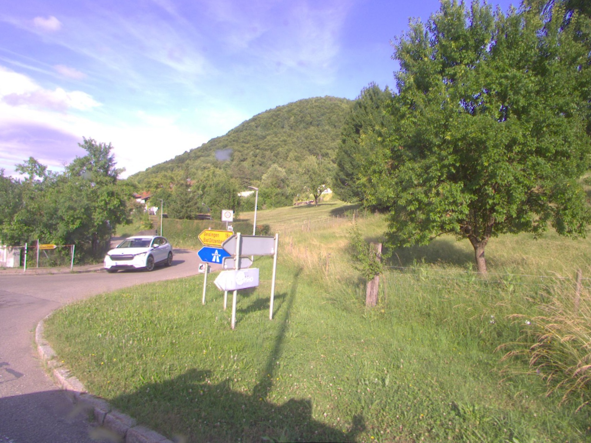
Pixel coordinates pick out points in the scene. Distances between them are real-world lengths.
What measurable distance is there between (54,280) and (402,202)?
1150 cm

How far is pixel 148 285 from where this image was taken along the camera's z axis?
1073cm

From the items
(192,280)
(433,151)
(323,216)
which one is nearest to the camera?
(433,151)

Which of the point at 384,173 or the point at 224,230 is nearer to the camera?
the point at 384,173

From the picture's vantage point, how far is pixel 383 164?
11.2 metres

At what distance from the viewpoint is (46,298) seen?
895 centimetres

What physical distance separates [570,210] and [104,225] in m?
21.2

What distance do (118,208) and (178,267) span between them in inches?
202

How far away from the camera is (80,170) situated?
783 inches

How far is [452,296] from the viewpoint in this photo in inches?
297

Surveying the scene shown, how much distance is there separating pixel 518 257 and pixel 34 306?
50.3 feet

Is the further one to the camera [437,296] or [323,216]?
[323,216]

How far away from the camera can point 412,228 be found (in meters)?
9.47

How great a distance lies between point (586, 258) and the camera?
1164cm

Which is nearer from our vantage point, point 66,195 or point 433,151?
point 433,151

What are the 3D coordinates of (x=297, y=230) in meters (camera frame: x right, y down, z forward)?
(0.21, 0.71, 31.35)

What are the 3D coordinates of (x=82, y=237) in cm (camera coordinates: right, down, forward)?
(-1074, 81, 1886)

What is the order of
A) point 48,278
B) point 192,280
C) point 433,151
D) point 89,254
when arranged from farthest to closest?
point 89,254
point 48,278
point 192,280
point 433,151

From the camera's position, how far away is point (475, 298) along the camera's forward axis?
23.8ft

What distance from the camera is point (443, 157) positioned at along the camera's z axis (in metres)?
8.81

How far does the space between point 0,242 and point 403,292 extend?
19.4m

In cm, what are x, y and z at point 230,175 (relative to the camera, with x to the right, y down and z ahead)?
(-786, -538, 4493)

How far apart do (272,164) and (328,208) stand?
2380 centimetres
